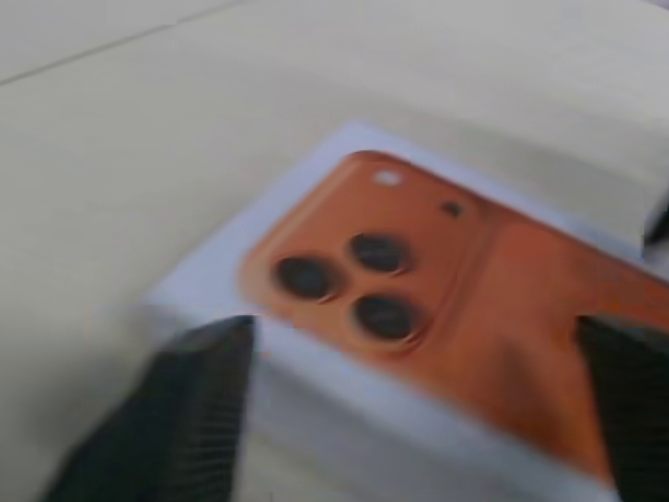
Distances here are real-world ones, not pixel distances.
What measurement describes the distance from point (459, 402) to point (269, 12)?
271 mm

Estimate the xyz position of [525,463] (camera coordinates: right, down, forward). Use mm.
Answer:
(35, 39, 102)

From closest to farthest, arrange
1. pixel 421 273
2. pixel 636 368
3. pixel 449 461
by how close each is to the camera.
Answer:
pixel 636 368
pixel 449 461
pixel 421 273

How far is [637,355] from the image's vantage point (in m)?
0.080

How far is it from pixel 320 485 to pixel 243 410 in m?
0.029

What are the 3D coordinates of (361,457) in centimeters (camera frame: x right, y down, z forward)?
(0.5, 4.1, 11.2)

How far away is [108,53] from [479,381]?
21.4 cm

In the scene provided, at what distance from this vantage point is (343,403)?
0.109 m

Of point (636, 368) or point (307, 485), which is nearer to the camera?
point (636, 368)

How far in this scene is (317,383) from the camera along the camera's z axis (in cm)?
11.0

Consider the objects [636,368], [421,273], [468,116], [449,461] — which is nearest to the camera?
[636,368]

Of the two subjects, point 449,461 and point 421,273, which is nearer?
point 449,461

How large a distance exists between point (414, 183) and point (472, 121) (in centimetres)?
12.0

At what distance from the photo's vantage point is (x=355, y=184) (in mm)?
156

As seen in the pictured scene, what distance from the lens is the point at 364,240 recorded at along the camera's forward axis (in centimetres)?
14.0

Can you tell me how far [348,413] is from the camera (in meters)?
0.109

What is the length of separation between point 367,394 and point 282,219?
0.173 ft

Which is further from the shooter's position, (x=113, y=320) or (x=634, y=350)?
(x=113, y=320)

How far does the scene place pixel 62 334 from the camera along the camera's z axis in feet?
0.433

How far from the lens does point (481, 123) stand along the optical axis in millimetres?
266

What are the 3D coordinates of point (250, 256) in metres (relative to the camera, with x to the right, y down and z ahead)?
(-0.019, 0.001, 0.133)

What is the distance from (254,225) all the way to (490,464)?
0.076 m

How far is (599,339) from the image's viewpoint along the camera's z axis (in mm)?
93
